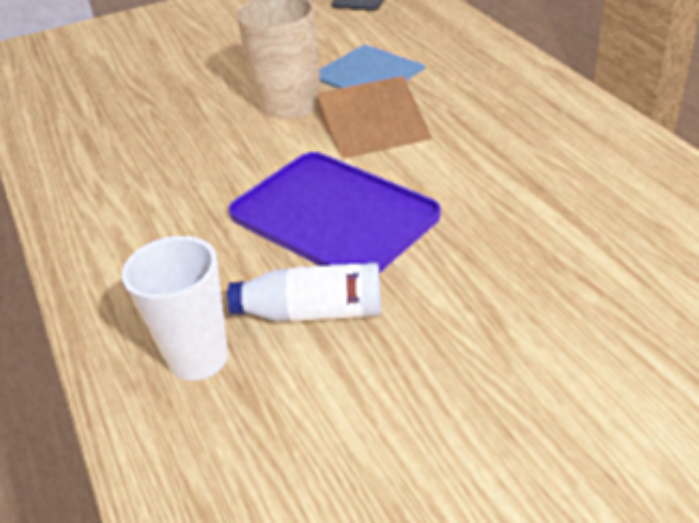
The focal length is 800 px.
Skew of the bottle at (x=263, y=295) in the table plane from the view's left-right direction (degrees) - 1 degree
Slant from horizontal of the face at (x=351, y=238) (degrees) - 0 degrees
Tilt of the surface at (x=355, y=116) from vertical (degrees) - 74 degrees
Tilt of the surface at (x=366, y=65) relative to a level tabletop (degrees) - 0 degrees
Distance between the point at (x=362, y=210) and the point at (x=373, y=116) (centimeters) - 16.9 centimetres
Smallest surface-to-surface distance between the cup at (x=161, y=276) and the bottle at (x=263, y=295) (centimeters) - 1.4 centimetres
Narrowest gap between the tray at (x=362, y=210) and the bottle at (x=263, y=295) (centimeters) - 1.4 centimetres
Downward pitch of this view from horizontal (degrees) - 41 degrees
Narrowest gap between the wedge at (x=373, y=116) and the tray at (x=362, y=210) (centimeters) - 1.4 centimetres
